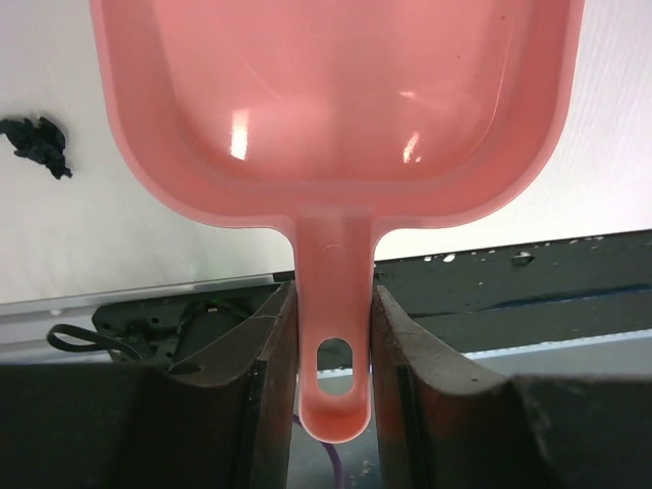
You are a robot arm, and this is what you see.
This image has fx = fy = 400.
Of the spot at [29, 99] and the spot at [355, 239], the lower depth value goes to the spot at [355, 239].
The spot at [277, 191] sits 5.5 inches from the camera.
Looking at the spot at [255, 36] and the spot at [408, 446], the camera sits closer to the spot at [408, 446].
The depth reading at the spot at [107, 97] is 4.6 inches.
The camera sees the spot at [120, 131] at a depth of 4.7 inches.
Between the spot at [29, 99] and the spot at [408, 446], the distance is 11.4 inches.
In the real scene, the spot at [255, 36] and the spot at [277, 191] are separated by 2.0 inches, point to point.
